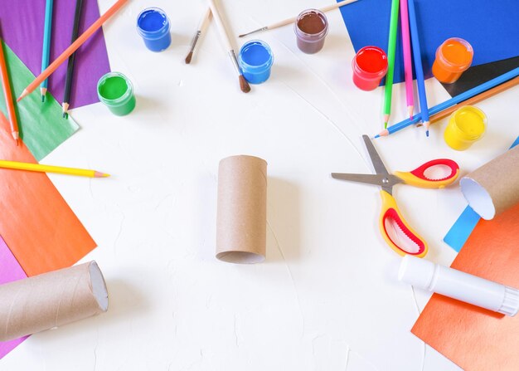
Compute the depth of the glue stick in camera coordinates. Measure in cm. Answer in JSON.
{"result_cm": 67.1}
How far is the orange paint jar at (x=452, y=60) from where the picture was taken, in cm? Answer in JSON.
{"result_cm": 74.7}
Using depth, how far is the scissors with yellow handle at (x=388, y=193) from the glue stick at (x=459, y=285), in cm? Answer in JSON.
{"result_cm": 10.6}
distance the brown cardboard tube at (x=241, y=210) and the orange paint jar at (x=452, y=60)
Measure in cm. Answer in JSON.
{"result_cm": 26.3}
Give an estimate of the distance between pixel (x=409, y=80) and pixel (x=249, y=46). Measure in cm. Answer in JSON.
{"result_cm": 16.3}
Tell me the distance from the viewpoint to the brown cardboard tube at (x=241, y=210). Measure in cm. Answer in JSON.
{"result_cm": 67.2}
